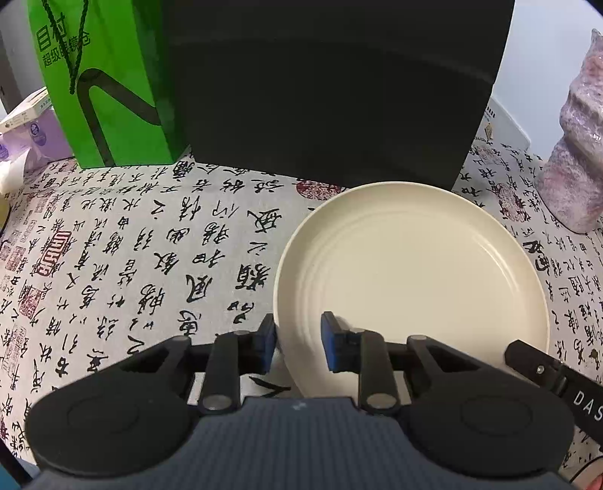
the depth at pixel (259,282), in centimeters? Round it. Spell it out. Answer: twenty centimetres
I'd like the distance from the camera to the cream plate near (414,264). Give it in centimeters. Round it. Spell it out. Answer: twenty centimetres
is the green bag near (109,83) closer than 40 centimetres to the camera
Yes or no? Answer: yes
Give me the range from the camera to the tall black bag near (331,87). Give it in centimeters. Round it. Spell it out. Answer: eighteen centimetres
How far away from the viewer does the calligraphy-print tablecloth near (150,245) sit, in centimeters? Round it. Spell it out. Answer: twenty-two centimetres
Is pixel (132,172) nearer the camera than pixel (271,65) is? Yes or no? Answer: no
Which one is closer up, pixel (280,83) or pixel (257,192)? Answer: pixel (280,83)
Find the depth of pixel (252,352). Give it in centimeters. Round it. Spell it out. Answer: ten centimetres
